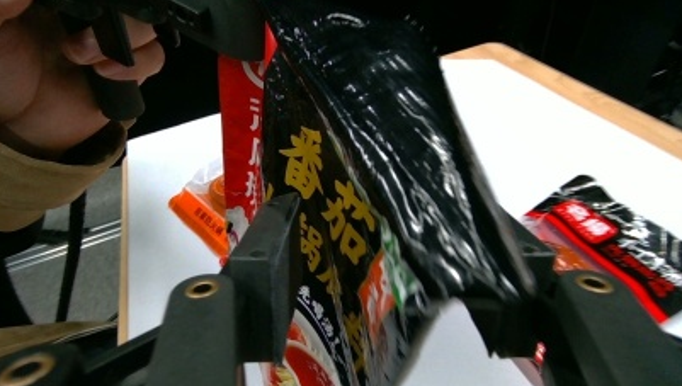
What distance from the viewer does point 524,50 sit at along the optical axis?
1.396m

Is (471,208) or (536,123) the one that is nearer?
(471,208)

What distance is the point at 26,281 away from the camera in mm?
1169

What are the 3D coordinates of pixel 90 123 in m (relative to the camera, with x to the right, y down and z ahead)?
(-0.157, -0.044, 0.233)

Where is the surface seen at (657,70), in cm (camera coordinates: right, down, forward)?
(112.9, -43.7, 130.0)

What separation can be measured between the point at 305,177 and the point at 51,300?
4.459 feet

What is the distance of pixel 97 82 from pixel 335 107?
0.604 feet

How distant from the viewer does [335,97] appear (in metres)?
0.095

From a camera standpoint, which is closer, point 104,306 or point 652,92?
point 104,306

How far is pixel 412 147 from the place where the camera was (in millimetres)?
87

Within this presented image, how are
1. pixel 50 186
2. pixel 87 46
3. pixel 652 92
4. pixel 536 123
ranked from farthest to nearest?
pixel 652 92, pixel 536 123, pixel 50 186, pixel 87 46

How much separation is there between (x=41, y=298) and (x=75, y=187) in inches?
46.32

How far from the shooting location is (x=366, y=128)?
90 mm

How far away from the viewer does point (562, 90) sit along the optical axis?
47.4cm

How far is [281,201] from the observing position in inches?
3.81

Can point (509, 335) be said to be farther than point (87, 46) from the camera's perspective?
No

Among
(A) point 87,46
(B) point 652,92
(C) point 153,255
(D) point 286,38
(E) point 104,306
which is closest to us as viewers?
(D) point 286,38

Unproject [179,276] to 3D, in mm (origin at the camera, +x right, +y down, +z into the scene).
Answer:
(-134, 69, 308)

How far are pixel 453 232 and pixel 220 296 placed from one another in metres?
0.049

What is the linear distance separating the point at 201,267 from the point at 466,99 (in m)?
0.362

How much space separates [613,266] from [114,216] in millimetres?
1505

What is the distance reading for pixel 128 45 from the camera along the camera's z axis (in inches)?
6.33

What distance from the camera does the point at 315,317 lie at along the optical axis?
129 millimetres
